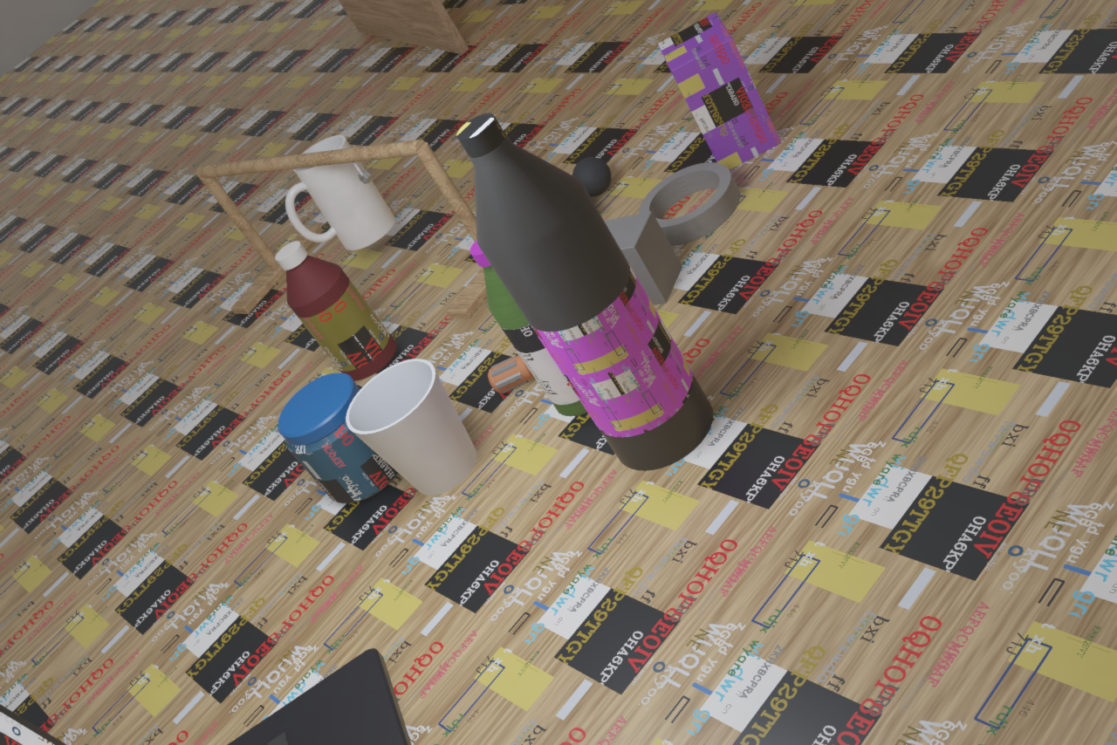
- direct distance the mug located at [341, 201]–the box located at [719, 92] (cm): 46
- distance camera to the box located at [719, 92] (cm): 128
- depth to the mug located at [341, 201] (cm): 149
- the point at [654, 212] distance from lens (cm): 131
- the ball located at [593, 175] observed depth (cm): 140
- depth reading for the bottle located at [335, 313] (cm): 133
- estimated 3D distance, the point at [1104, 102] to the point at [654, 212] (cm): 43
